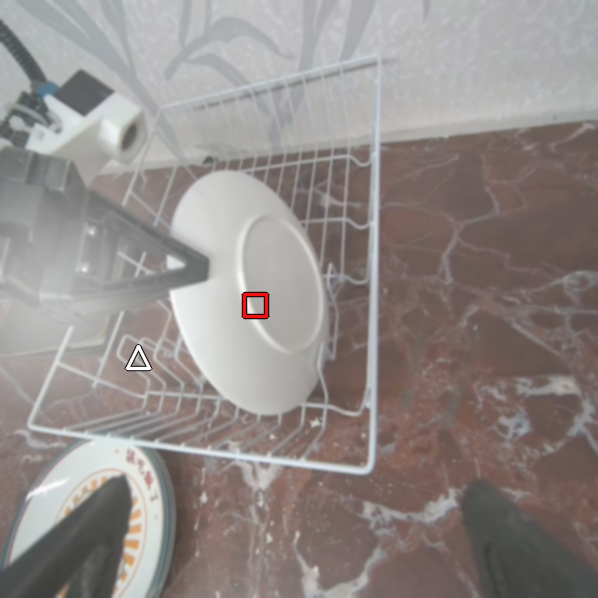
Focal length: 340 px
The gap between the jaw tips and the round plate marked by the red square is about 18.3 centimeters.
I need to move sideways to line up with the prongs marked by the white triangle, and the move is 21.0 centimeters to the left.
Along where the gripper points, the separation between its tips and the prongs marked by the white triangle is 33.0 centimeters.
